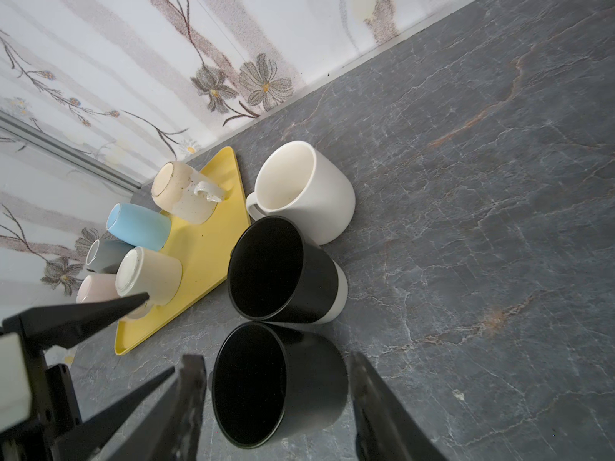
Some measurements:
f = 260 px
### how far away is the mug located at column 314, row 383 from the camera in this shot
Measure in m. No need to be exact. Number only.
0.21

### How far to the side of the end effector does the mug located at column 314, row 383 lie, in m? No need to be exact.
0.03 right

